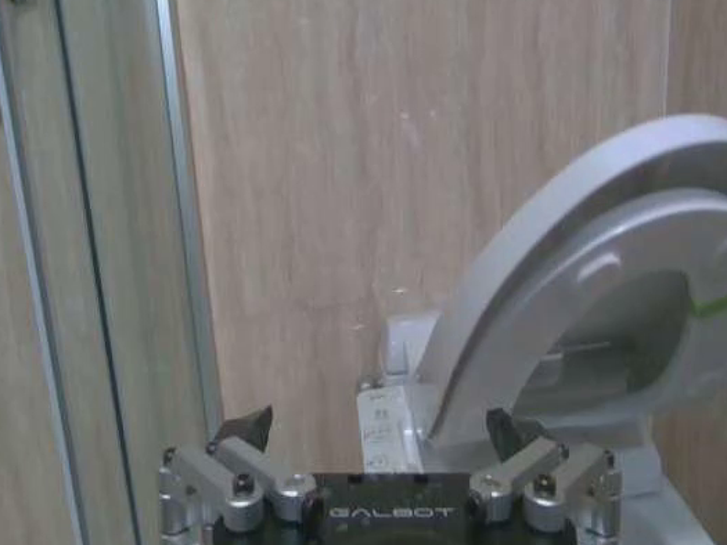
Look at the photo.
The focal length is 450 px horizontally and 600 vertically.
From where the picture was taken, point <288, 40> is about 95.0 cm away.
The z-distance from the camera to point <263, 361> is 103.6 cm.
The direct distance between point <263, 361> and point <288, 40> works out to 53.4 cm.
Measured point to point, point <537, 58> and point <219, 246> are 77.6 cm apart.
